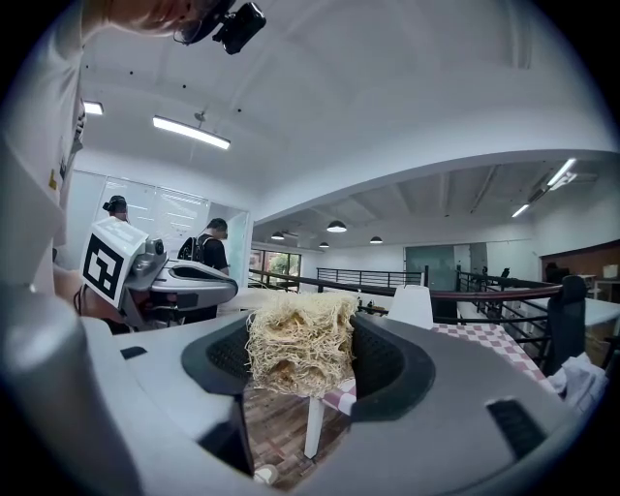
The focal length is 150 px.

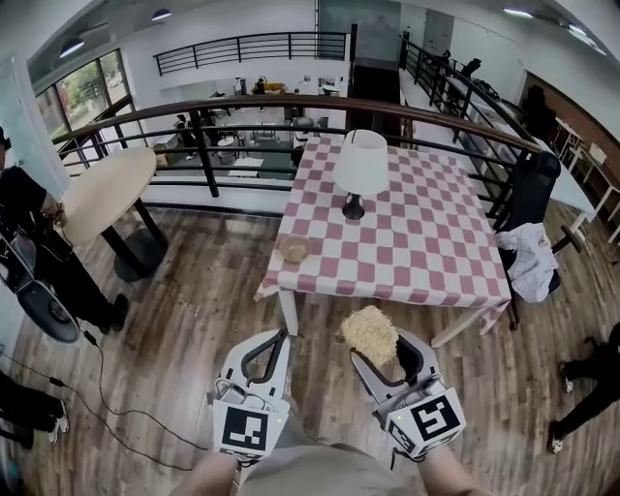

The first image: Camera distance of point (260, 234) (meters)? 6.18 meters
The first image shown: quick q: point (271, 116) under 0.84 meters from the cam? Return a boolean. False
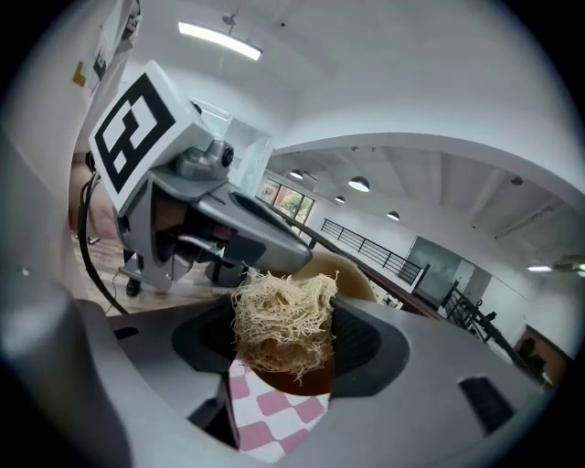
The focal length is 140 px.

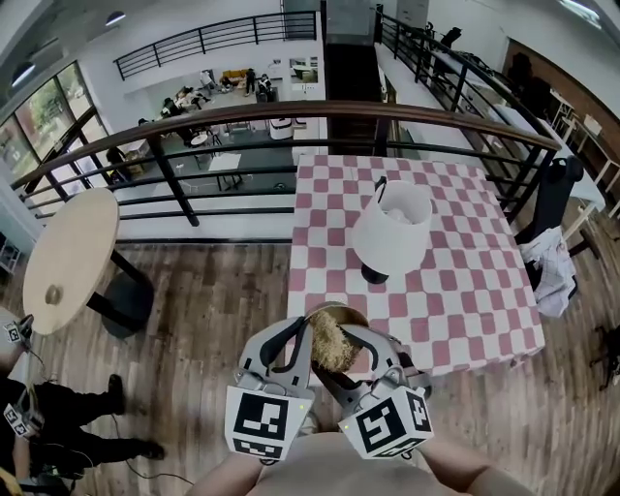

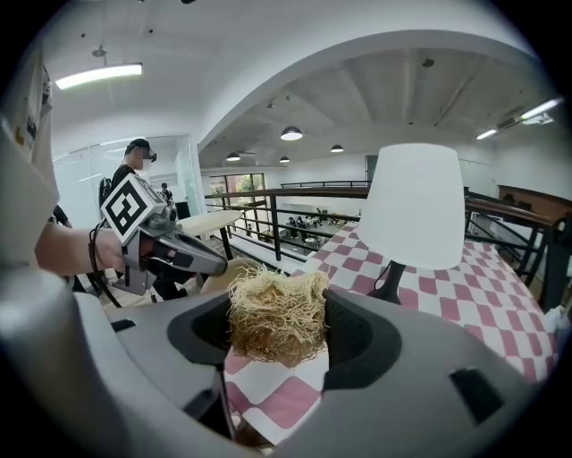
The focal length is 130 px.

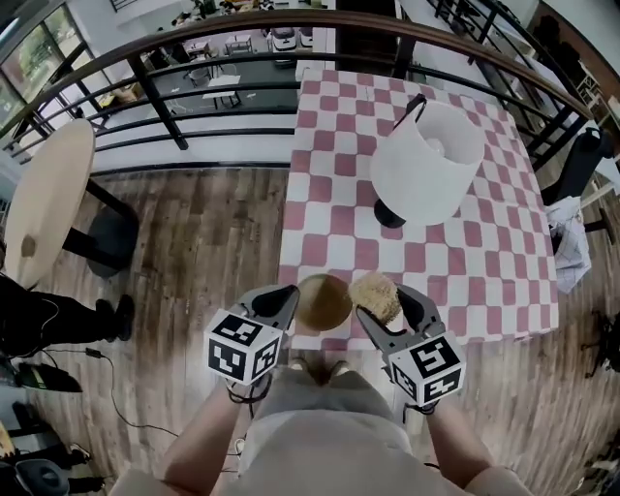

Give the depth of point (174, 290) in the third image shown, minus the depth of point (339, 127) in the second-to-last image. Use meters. -3.75 meters
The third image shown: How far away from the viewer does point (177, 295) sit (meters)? 1.17 meters
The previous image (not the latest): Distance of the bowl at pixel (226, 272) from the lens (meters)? 0.21 meters
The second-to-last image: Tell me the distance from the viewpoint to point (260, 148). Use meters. 5.59 meters
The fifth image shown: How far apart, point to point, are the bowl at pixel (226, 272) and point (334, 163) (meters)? 7.22 meters
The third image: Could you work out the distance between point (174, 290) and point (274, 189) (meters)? 6.24 meters
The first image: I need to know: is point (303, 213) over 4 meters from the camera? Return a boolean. True
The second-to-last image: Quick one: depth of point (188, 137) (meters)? 2.22 meters
